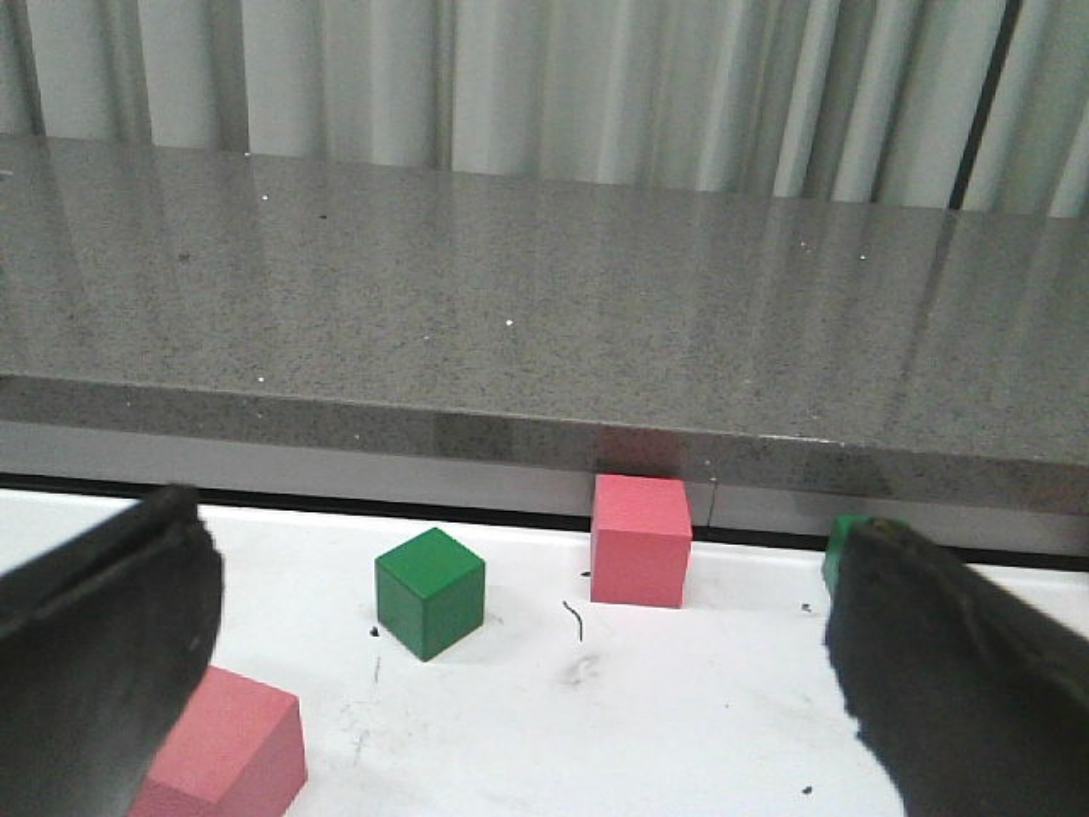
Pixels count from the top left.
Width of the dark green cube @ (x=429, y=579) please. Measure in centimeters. Somewhere near 7.2 centimeters.
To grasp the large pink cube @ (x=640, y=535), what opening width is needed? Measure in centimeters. 6.0 centimeters
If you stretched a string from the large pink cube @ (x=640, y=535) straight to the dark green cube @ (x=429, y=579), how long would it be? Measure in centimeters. Roughly 13.1 centimeters.
